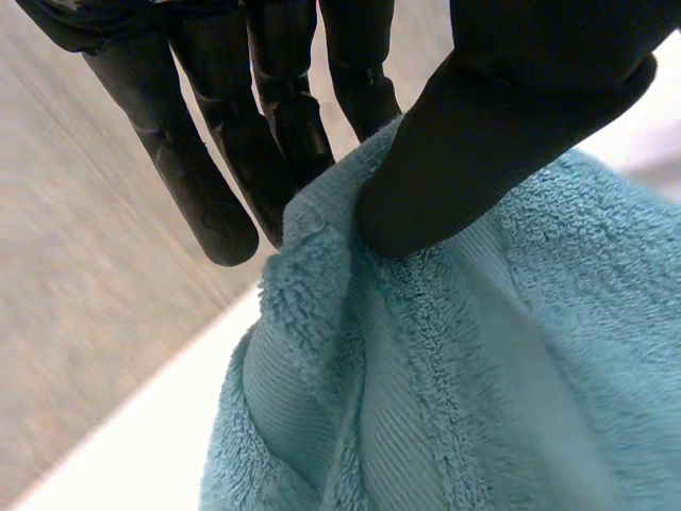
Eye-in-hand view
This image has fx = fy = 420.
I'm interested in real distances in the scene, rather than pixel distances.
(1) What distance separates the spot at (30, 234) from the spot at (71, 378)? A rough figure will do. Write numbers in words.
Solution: Eight inches
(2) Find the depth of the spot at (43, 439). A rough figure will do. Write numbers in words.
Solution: Twenty-two inches
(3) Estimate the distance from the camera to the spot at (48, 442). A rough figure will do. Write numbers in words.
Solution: Twenty-two inches
